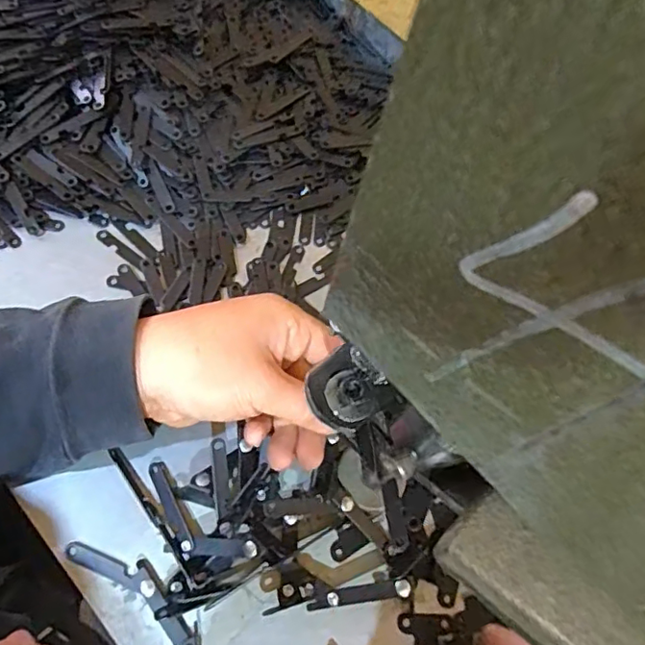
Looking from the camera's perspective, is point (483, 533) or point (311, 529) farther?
point (311, 529)

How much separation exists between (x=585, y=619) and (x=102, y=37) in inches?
17.68

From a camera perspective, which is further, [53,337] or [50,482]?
[50,482]

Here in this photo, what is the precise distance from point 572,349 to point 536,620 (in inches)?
4.23

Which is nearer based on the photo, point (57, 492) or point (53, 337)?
point (53, 337)

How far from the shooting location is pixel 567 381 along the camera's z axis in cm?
7.8

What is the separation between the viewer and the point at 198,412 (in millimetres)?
272

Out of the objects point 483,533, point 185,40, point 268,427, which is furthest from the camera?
point 185,40

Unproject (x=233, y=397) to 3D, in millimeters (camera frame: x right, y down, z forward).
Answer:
(-41, 34, 267)

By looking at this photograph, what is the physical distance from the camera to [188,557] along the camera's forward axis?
30.9 cm

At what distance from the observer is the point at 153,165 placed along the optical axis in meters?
0.399

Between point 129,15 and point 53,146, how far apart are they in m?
0.119

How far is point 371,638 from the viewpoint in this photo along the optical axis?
1.019 feet

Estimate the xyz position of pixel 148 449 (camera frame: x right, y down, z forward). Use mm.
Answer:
(-100, 73, 333)

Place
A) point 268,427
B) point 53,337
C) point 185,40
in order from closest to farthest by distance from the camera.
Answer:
point 53,337
point 268,427
point 185,40

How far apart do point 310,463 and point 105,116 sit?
28.1 cm

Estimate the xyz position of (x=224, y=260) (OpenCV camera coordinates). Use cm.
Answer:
(-6.6, -4.1, 38.2)

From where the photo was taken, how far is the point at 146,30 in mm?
418

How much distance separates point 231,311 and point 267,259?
0.106 meters

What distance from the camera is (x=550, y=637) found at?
146 millimetres

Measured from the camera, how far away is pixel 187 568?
30.6 centimetres

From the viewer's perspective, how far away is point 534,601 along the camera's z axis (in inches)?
6.06

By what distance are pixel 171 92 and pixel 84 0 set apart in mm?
104
